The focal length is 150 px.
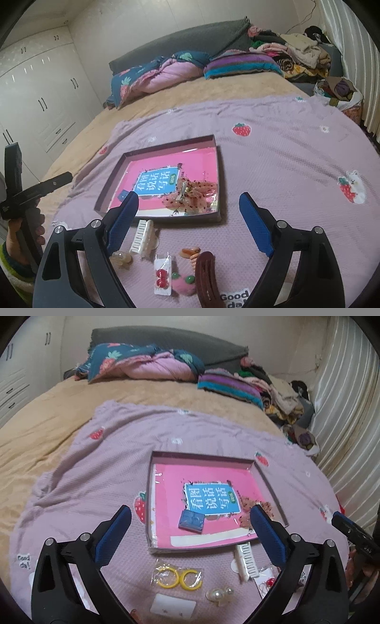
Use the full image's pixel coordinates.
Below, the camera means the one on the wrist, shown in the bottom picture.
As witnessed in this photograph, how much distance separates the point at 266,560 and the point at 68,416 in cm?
84.5

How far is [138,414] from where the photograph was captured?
483 mm

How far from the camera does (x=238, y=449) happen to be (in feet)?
1.616

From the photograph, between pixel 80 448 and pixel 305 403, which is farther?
pixel 305 403

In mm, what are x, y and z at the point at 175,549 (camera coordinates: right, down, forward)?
(-21, 122, 193)

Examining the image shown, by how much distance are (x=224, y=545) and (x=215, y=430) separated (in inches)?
17.27

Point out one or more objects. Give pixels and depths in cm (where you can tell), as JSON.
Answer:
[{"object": "blue square", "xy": [191, 519], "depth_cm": 24.9}, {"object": "shallow box", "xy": [152, 505], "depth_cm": 27.7}, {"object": "white card", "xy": [172, 606]}]

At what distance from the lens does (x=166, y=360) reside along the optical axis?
95.1cm

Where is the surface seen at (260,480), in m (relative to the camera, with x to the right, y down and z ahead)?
(0.204, 0.039, 0.386)

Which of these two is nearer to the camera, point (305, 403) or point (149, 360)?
point (149, 360)

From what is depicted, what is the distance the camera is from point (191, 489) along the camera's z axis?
0.330 m

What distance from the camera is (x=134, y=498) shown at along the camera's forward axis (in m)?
0.274

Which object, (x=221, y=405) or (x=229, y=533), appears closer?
(x=229, y=533)

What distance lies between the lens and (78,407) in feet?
1.703

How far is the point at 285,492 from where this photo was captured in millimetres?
389

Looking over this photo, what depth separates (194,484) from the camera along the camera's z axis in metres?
0.345

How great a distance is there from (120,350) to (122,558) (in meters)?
1.268

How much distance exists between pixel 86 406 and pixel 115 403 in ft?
0.662
